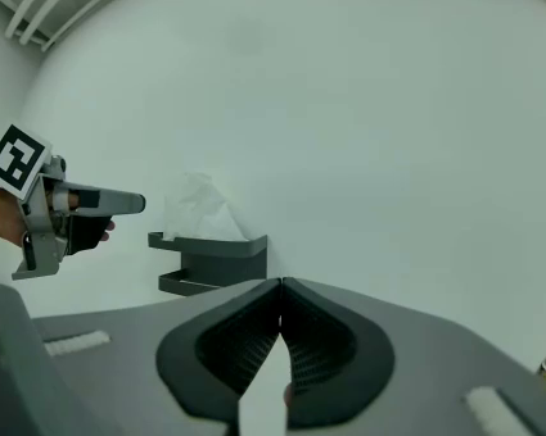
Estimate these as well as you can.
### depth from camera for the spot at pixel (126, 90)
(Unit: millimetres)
419 millimetres.

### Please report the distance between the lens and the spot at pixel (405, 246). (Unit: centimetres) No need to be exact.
30 centimetres.

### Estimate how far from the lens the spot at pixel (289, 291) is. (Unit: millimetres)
99 millimetres.

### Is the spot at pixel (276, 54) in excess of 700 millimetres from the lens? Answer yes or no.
No.

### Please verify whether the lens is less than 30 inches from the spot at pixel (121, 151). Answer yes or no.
Yes.

